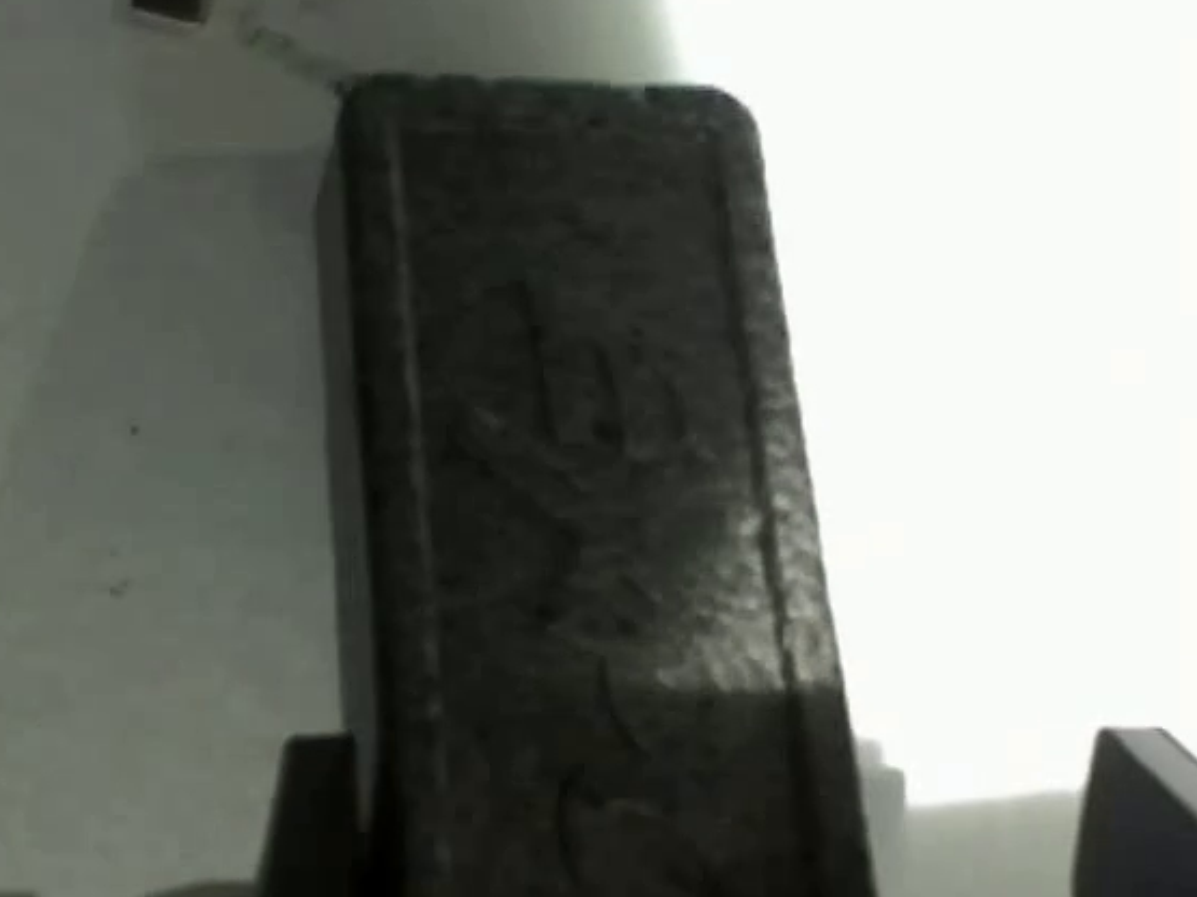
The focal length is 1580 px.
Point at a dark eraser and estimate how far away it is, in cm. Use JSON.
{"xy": [594, 678], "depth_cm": 15.9}
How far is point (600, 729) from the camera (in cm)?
15.8
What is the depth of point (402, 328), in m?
0.17
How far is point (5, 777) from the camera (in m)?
0.24
